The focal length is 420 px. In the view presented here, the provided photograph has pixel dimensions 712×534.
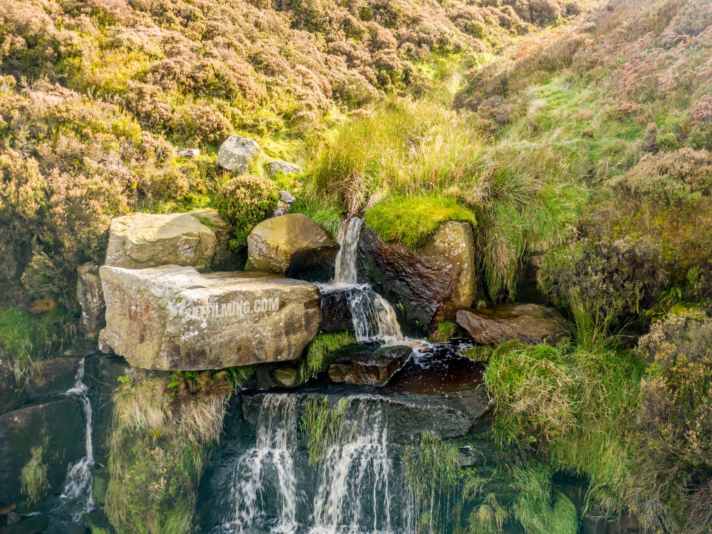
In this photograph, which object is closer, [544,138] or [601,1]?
[544,138]

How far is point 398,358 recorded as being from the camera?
217 inches

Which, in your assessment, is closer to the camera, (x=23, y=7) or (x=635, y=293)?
(x=635, y=293)

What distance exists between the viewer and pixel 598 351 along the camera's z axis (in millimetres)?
5018

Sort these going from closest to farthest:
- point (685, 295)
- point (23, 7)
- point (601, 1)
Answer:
point (685, 295), point (23, 7), point (601, 1)

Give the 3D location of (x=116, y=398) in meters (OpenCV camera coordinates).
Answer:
(-3.17, 1.74, 5.49)

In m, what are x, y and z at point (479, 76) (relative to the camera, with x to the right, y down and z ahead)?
(3.87, -5.97, 13.18)

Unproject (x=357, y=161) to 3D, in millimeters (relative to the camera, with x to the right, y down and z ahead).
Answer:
(22, -1924, 7658)

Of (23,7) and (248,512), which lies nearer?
(248,512)

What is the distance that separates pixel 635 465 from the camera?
3885 millimetres

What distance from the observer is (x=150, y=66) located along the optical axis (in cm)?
944

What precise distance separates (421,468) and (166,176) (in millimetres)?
6465

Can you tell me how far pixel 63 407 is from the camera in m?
5.85

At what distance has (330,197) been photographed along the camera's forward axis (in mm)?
7669

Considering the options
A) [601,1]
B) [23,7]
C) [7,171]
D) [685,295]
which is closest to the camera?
[685,295]

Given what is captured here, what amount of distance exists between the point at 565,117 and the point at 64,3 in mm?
11758

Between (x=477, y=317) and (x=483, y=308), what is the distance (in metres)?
0.48

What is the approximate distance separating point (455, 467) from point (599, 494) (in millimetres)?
1436

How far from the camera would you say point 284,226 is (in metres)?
6.90

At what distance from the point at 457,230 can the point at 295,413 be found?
3444mm

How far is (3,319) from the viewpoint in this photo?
5.99m

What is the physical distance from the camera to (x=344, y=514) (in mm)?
4815

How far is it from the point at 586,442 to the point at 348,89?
1122 centimetres
